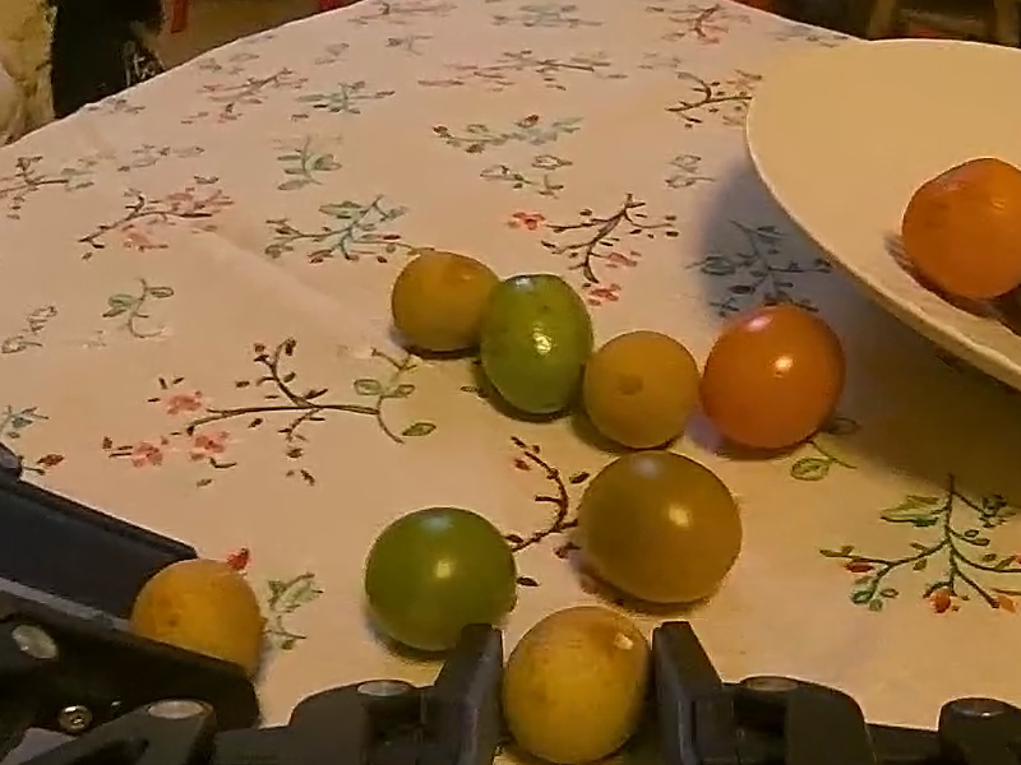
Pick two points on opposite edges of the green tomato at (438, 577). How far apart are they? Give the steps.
True size ≈ 2.8 cm
Opposite edges: (372, 617), (504, 538)
Apparent size = √((504 - 372)² + (617 - 538)²) = 154 px
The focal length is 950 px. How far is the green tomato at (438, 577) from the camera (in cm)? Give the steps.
Distance = focal length · true size / apparent size = 950 · 2.8 / 154 = 17.3 cm
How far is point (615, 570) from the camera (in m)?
0.18
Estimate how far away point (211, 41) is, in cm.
138.4
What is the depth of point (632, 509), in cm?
17.4
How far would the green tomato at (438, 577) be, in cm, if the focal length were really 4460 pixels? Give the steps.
Distance = focal length · true size / apparent size = 4460 · 2.8 / 154 = 81.1 cm
